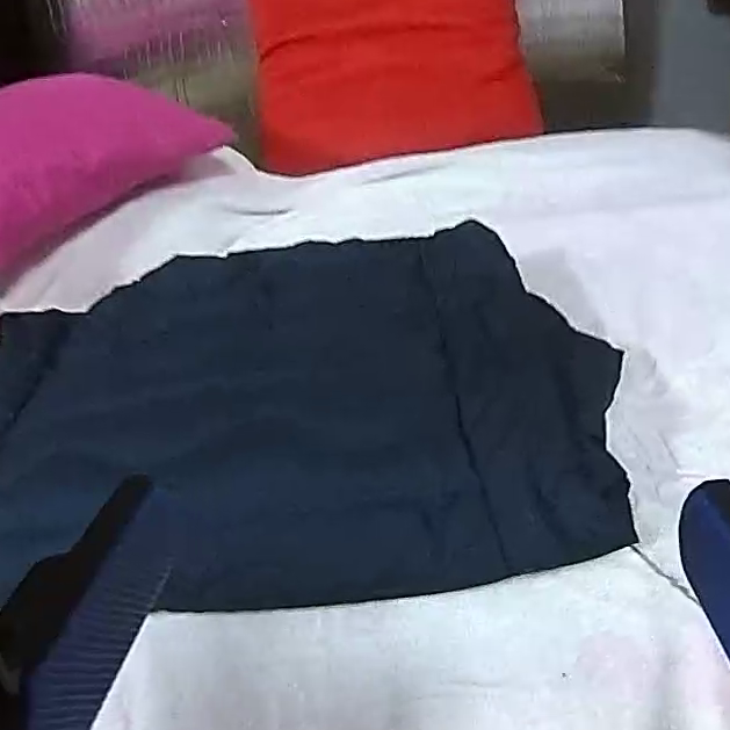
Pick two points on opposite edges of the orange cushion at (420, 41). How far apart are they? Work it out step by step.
Actual size ≈ 39.3 cm
Edges: (257, 69), (516, 25)
Size in the image = √((516 - 257)² + (69 - 25)²) = 263 px
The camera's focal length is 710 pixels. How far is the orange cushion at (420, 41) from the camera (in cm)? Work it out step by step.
Distance from the camera = focal length · actual size / size in the image = 710 · 39.3 / 263 = 106.1 cm
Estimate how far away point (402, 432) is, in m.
0.41
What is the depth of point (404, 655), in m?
0.34
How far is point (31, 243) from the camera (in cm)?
69.8
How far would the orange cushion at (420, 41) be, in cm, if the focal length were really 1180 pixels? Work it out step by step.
Distance from the camera = focal length · actual size / size in the image = 1180 · 39.3 / 263 = 176.3 cm
